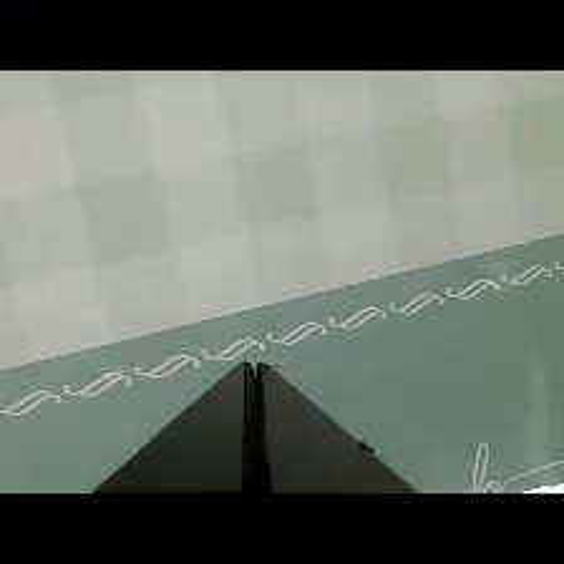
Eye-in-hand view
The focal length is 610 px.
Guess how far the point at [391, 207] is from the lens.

31.8cm

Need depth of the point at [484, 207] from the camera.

32.9cm

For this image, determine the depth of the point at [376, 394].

32.5cm

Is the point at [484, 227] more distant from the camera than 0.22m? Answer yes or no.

Yes

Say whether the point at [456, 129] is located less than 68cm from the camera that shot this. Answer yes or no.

Yes

